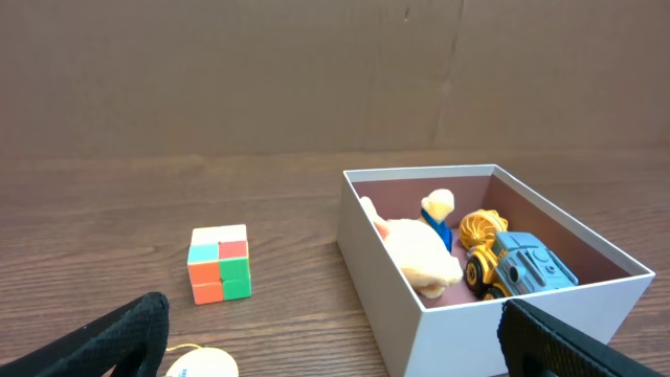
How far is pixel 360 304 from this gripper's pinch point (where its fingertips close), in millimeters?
238

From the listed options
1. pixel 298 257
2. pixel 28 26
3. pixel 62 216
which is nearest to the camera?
pixel 298 257

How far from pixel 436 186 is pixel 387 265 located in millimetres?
174

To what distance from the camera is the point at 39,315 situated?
285 mm

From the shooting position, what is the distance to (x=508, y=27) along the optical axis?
598 millimetres

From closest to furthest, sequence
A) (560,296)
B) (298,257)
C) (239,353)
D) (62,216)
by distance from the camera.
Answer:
1. (560,296)
2. (239,353)
3. (298,257)
4. (62,216)

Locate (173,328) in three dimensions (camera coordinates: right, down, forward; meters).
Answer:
(-0.137, 0.116, 0.283)

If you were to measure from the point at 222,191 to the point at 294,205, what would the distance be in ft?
0.358

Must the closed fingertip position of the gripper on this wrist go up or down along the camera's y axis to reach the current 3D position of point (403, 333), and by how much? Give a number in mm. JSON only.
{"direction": "down", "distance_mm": 63}

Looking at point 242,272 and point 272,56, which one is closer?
point 242,272

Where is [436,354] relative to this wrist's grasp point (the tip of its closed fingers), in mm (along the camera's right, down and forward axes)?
(67, 76, 130)

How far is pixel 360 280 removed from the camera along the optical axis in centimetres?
31.9

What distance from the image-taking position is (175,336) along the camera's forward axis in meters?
0.277

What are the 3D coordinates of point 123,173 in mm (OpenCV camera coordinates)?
(-322, -25, 509)

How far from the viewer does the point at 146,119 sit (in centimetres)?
53.7

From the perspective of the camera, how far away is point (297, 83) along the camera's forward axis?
56.4 centimetres

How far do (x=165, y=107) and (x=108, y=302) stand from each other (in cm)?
33.5

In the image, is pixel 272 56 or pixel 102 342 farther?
pixel 272 56

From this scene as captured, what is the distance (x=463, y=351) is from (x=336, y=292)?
0.437 ft

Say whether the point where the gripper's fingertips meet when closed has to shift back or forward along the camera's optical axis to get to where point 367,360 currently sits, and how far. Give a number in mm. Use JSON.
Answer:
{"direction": "forward", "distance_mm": 175}

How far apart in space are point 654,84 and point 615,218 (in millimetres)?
465

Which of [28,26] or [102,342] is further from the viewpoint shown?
[28,26]

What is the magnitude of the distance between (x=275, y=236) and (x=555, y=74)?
2.089 ft

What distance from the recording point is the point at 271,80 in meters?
0.552

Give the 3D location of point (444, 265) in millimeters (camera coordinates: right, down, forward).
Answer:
(93, 65, 294)

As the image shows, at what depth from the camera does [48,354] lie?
61mm

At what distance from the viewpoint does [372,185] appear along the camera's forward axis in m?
0.373
